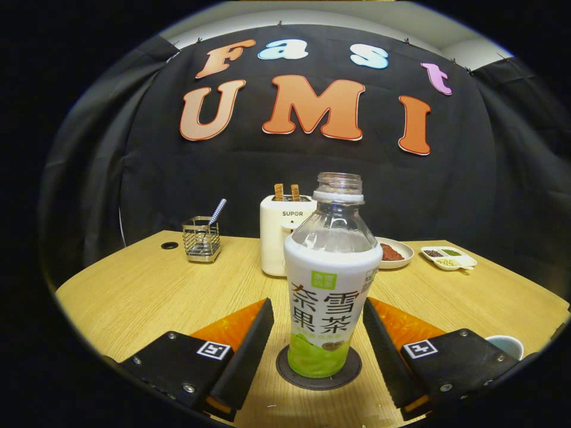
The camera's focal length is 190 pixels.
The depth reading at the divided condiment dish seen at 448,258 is 14 in.
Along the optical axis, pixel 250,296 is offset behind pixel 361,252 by 8 in.
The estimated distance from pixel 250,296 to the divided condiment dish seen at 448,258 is 19 in.
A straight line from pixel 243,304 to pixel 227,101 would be 29 in long.
